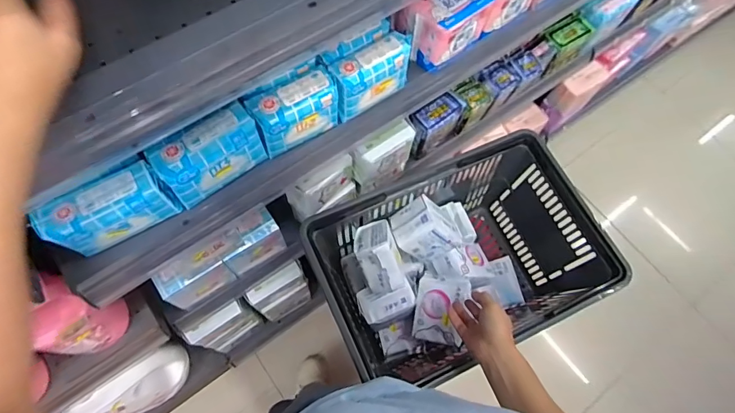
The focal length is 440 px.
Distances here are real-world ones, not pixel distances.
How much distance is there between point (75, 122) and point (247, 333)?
875 mm

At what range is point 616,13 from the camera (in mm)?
1028

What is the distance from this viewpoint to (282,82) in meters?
0.555

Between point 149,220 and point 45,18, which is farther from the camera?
point 149,220

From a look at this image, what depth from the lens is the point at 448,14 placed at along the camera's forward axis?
598 millimetres

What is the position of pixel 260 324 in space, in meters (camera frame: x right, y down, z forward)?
(-0.277, 0.306, 1.139)

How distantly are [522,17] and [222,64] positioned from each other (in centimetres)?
54.4

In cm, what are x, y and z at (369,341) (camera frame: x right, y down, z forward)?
(0.4, 26.7, 86.6)

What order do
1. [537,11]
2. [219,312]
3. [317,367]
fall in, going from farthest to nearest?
[317,367]
[219,312]
[537,11]

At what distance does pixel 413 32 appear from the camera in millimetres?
628

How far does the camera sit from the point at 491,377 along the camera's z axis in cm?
55.6

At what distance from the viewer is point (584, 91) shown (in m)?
1.267

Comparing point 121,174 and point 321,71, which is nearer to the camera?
point 121,174

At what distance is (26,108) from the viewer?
28.3 centimetres

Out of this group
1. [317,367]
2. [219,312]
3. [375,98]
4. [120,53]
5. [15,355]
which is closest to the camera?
[15,355]

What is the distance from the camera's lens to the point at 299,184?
2.419 ft

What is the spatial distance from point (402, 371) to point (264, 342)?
506 mm

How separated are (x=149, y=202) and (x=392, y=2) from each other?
1.151 ft

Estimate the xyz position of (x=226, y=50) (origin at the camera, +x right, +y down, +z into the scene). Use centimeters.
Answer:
(-12.3, -13.6, 38.3)

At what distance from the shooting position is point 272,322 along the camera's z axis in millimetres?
1150

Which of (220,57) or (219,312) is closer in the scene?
(220,57)

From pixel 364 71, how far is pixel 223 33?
0.704 ft

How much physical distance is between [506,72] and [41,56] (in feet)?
2.766
